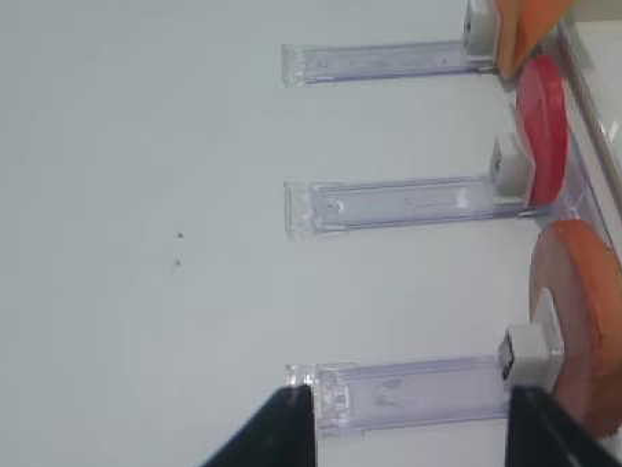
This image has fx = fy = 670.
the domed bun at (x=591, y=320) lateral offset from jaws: 71 millimeters to the right.
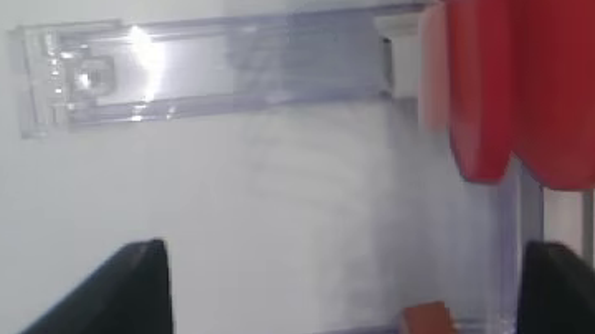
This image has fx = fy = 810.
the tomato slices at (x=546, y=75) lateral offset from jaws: 59 millimeters to the right.
